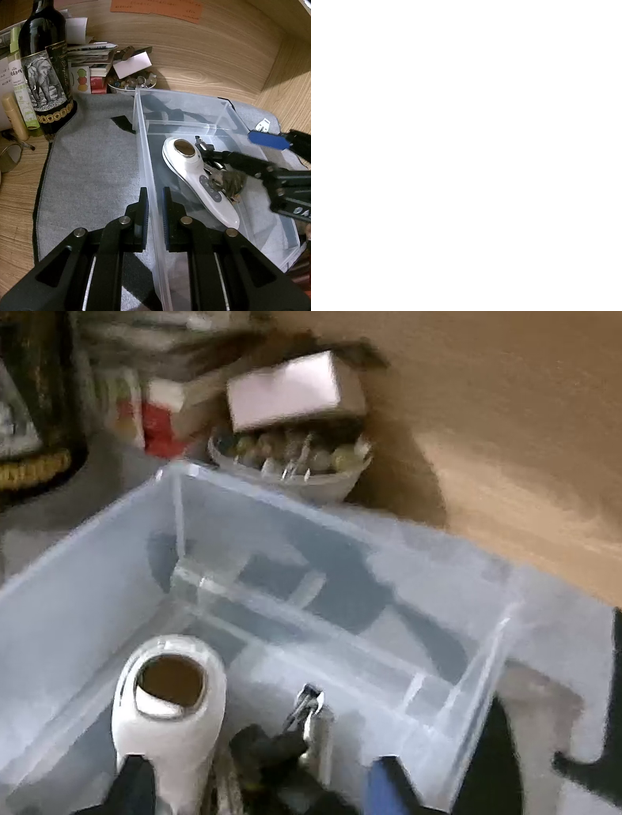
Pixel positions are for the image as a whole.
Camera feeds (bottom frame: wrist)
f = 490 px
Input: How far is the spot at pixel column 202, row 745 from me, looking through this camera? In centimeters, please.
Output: Around 15.6 centimeters.
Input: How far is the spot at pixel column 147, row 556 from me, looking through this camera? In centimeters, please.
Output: Around 21.8 centimeters.
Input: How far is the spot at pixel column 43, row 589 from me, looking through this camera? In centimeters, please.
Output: Around 16.2 centimeters.
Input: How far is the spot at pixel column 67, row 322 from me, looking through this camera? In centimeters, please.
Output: Around 23.6 centimeters.
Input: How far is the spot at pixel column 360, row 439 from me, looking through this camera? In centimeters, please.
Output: Around 31.5 centimeters.
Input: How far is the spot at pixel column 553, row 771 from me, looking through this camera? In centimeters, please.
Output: Around 19.8 centimeters.
